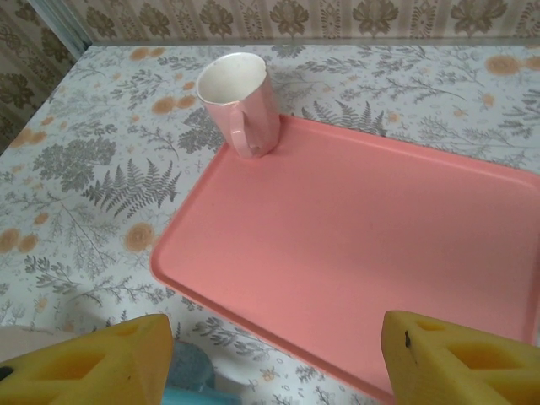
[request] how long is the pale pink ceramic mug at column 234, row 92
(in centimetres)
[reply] ~12.4 centimetres
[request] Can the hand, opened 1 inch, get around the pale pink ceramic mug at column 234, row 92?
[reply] No
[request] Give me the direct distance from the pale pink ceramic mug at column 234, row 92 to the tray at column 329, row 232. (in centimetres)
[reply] ~20.3 centimetres
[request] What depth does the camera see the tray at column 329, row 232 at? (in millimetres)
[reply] ~366 millimetres
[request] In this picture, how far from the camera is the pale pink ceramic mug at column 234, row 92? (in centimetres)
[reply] ~40.2 centimetres
